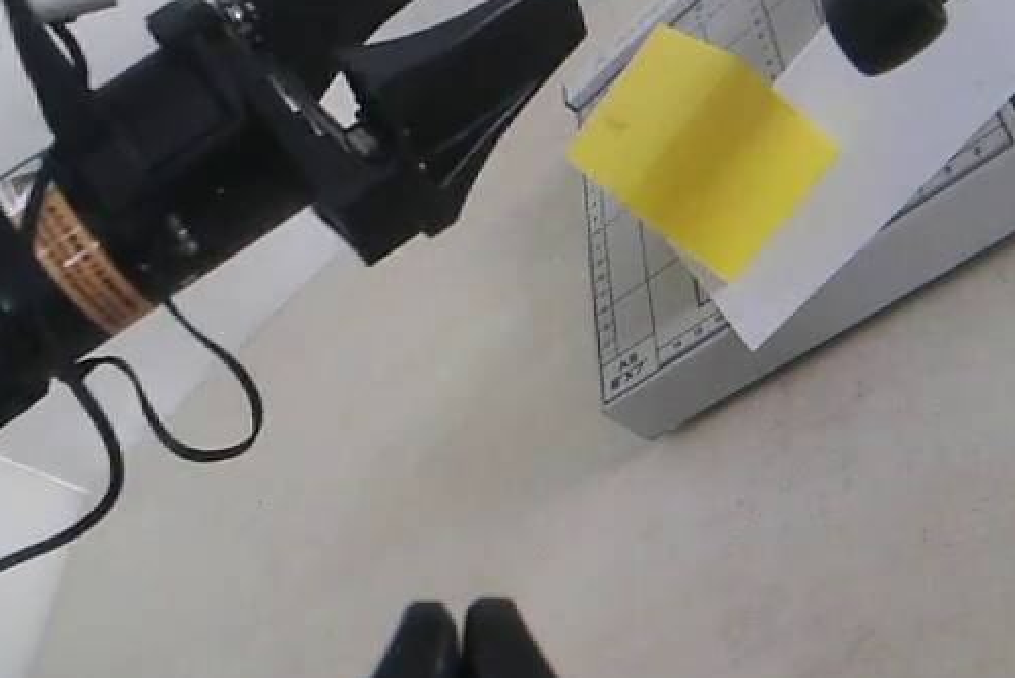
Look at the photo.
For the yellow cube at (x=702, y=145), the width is 8 cm.
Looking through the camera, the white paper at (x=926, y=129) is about 34 cm away.
